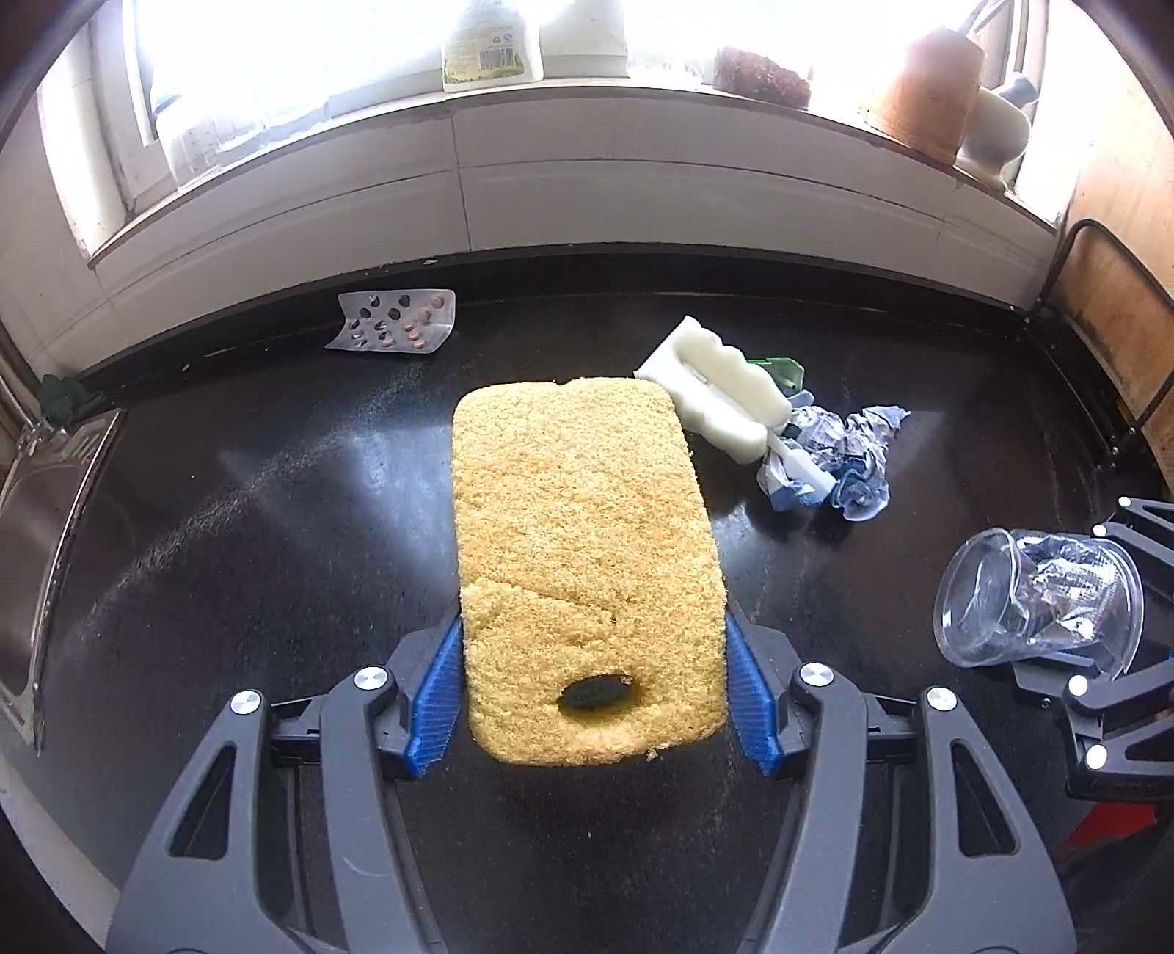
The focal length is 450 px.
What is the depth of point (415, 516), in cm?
23.4
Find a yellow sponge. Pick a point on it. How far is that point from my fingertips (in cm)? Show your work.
Where the fingertips would meet: pixel (587, 592), depth ≈ 13.1 cm
Yellow sponge: pixel (582, 557), depth ≈ 10.4 cm
Ahead = object depth − fingertip depth = 10.4 − 13.1 = -2.7 cm
Right of the fingertips ≈ -0.1 cm
Down from the fingertips ≈ -1.6 cm
Straight-line distance = √(ahead² + right² + down²) = √((-2.7)² + (-0.1)² + (-1.6)²) = 3.1 cm
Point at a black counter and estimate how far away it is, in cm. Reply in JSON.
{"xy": [257, 514], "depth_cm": 23.2}
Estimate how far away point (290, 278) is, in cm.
31.2
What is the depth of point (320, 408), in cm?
28.4
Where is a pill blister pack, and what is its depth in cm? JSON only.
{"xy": [396, 318], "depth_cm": 33.3}
